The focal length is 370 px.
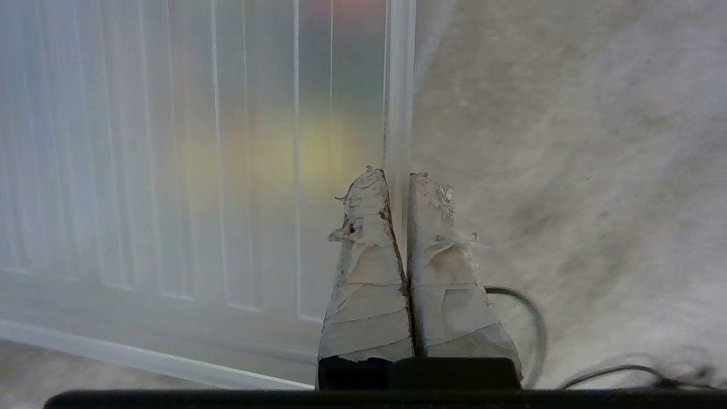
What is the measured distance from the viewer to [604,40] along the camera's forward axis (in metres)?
0.314

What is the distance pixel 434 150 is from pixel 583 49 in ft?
0.504

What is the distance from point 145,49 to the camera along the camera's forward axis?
0.599 ft

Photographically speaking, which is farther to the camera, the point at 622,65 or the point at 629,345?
the point at 629,345

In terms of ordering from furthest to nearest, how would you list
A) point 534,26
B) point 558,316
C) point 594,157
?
point 558,316 > point 594,157 > point 534,26

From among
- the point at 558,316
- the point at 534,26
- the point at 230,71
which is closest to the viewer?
the point at 230,71

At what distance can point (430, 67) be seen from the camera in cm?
30.0

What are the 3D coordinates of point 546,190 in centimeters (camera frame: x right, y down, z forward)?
(19.1, -1.8, 38.3)

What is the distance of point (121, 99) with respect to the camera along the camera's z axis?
0.633 feet

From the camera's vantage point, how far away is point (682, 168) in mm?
393

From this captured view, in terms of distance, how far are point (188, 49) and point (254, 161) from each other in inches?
2.47

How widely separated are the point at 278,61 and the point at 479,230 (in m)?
0.290

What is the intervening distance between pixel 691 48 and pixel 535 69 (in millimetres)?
148

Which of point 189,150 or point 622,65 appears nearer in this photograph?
point 189,150

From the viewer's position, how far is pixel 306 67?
0.579 ft

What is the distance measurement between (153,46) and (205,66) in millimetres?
29

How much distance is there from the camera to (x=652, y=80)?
33.6cm

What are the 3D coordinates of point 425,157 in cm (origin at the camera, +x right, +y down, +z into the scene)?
(5.6, -4.7, 33.9)

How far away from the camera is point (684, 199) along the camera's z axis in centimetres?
41.5

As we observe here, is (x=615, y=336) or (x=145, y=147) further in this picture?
(x=615, y=336)

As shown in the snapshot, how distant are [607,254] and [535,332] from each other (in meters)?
0.134

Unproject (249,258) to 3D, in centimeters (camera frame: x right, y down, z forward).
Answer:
(-6.8, 2.9, 21.4)

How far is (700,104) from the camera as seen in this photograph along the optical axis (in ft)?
1.169
